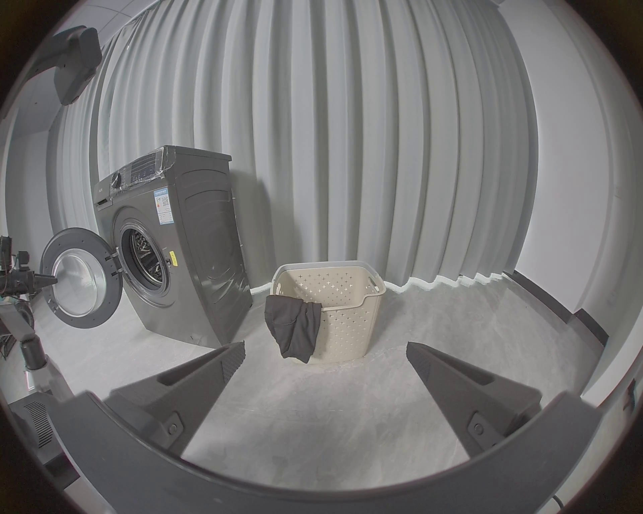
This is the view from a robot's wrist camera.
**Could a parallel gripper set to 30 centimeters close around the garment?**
Yes.

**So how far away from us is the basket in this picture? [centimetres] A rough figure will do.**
78

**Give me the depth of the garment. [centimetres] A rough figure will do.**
48

